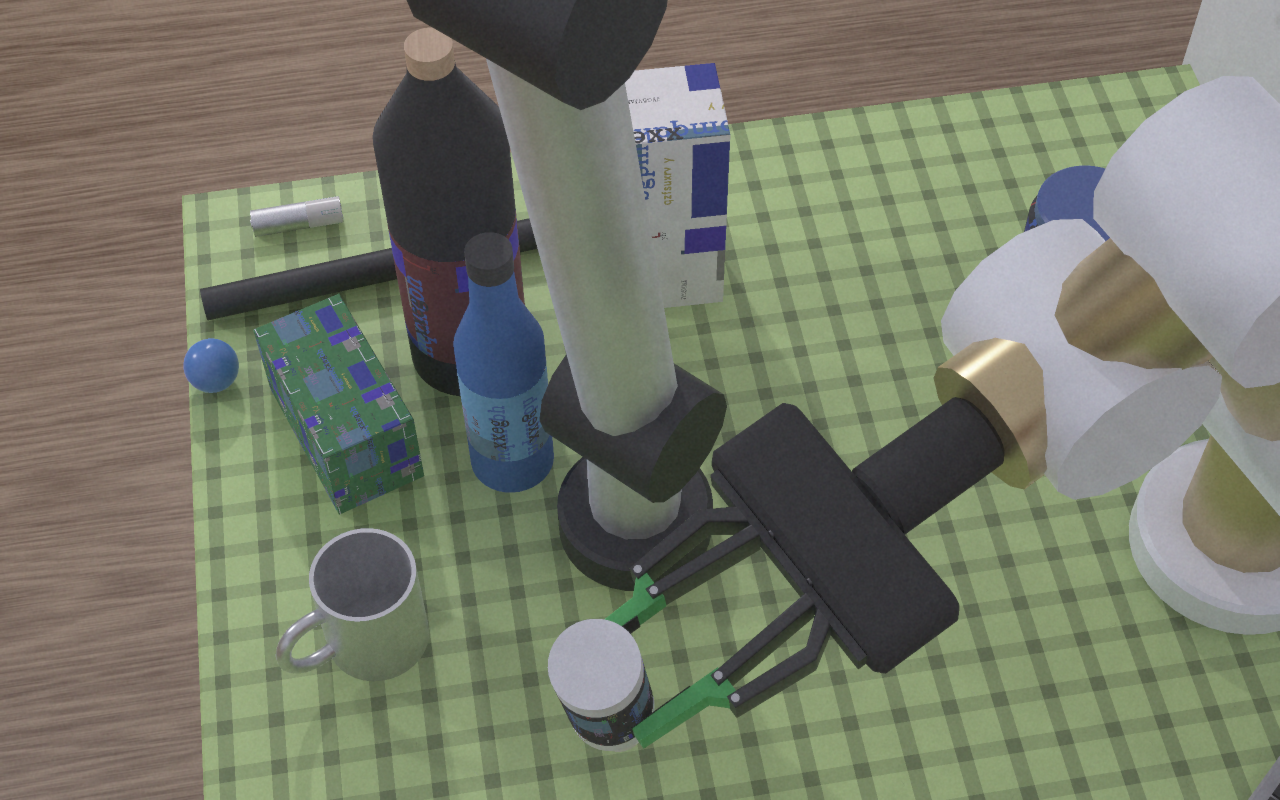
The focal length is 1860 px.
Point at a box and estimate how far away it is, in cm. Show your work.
Position in the image: (340, 403)
Edges: (292, 313), (389, 491)
Apparent size = √((389 - 292)² + (491 - 313)²) = 203 px
Actual size ≈ 14.4 cm
Depth = focal length · actual size / apparent size = 1860 · 14.4 / 203 = 131.9 cm
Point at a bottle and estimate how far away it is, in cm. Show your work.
Position in the image: (601, 683)
Edges: (559, 700), (645, 671)
Apparent size = √((645 - 559)² + (700 - 671)²) = 91 px
Actual size ≈ 4.5 cm
Depth = focal length · actual size / apparent size = 1860 · 4.5 / 91 = 92.0 cm
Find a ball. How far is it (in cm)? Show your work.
Position in the image: (211, 365)
Edges: (183, 366), (238, 366)
Apparent size = 238 - 183 = 55 px
Actual size ≈ 3.9 cm
Depth = focal length · actual size / apparent size = 1860 · 3.9 / 55 = 131.9 cm
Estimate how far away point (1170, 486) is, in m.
1.282
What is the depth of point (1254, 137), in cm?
90.9
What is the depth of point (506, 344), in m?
1.199
